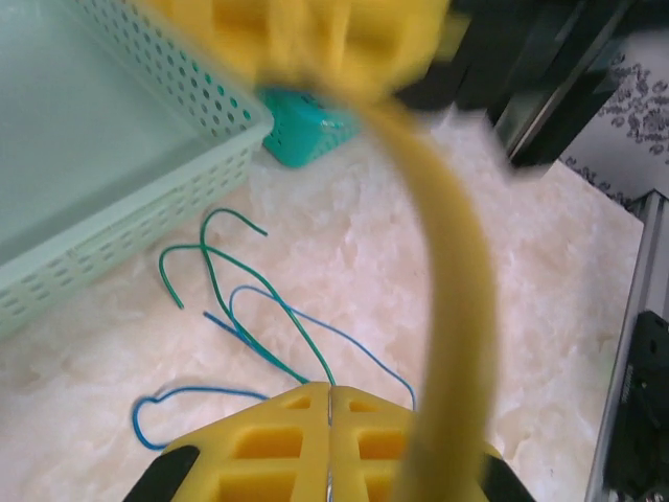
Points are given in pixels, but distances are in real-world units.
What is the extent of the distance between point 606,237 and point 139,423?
1.688ft

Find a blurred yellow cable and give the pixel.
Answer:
[450, 261]

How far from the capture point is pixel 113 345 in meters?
0.275

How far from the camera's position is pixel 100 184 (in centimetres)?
32.4

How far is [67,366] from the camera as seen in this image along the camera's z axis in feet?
0.859

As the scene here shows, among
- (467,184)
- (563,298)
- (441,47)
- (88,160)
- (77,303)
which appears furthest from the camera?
(467,184)

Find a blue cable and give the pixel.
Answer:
(199,389)

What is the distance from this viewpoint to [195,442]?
6.6 cm

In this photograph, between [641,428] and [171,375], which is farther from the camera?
[641,428]

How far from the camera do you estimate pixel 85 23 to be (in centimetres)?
39.2

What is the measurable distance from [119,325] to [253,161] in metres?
0.183

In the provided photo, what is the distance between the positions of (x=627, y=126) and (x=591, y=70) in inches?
22.06

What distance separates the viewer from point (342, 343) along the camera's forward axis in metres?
0.323

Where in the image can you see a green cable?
(228, 212)

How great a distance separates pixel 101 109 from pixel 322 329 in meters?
0.270

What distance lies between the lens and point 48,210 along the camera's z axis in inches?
11.90

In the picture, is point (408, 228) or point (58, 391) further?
point (408, 228)

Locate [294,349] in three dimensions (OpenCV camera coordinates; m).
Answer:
(-0.025, 0.072, 0.310)

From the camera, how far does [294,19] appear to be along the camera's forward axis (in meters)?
0.069

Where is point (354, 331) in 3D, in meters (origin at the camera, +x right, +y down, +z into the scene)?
(0.022, 0.062, 0.332)
